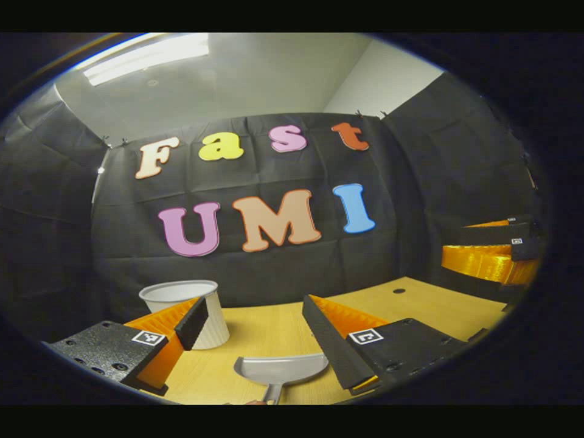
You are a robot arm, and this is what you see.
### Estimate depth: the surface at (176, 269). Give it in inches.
32.3

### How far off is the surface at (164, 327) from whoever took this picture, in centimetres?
7.5

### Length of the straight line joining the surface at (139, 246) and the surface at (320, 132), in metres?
1.324

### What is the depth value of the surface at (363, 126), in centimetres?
117.4

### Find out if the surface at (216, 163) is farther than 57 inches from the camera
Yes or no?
No.

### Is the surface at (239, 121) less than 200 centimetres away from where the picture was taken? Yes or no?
Yes.

